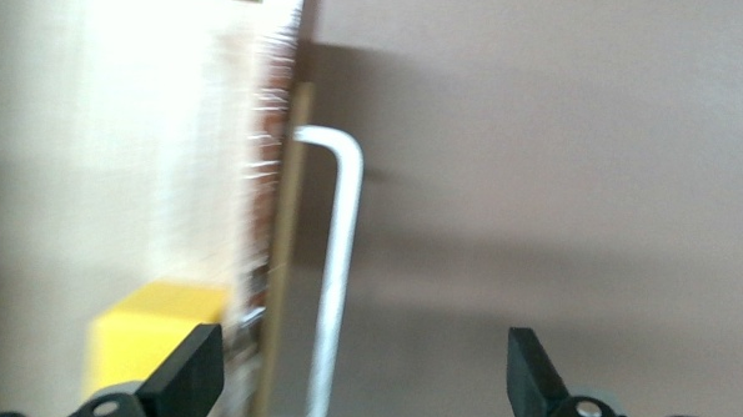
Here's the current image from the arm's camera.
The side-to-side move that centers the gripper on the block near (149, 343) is 105 millimetres left.
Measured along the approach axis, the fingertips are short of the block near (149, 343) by 56 millimetres.
